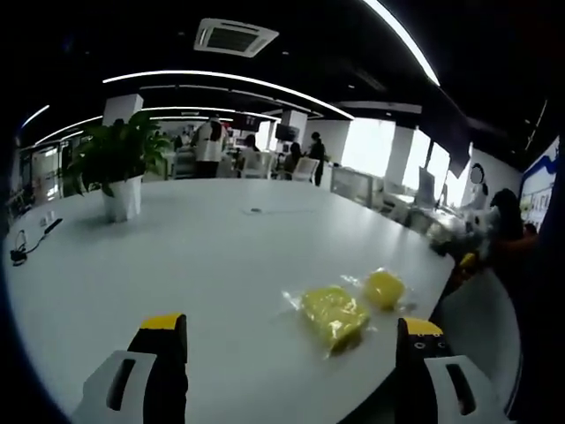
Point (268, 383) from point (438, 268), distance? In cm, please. Approx. 62.6 cm.
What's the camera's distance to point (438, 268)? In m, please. Approx. 0.489 m.
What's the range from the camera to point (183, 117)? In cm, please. Approx. 482.4 cm.
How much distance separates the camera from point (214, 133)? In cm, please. Approx. 223.0 cm.
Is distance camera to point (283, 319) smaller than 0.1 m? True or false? False.
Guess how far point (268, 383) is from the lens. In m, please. Approx. 0.158 m.
